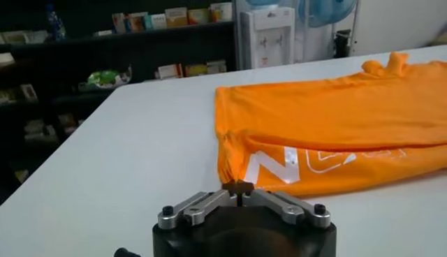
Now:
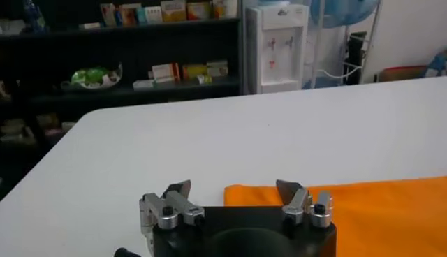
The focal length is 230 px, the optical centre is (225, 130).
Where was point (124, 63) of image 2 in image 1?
[133, 65]
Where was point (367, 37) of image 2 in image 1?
[350, 34]
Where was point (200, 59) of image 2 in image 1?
[201, 59]
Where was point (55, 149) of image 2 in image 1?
[102, 106]
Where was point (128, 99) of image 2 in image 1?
hidden
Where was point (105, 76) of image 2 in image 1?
[117, 76]
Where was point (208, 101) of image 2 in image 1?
[205, 76]
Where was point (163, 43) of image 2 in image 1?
[167, 46]
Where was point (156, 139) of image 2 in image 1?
[169, 97]
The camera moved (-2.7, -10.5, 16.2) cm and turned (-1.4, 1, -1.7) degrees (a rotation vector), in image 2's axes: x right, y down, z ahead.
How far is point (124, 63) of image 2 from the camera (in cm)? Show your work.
Match in image 1: (133, 65)
Lens distortion: small
With the camera's turn undone = (133, 65) rotated by (1.4, -1, 1.7) degrees = (130, 56)
Parallax in y = 56 - 63 = -7 px, too small to triangulate
Estimated depth ≈ 165.1 cm
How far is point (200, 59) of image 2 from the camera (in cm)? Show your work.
Match in image 1: (201, 59)
Lens distortion: small
With the camera's turn undone = (201, 59) rotated by (1.4, -1, 1.7) degrees = (199, 52)
Parallax in y = 52 - 59 = -7 px, too small to triangulate
Estimated depth ≈ 168.0 cm
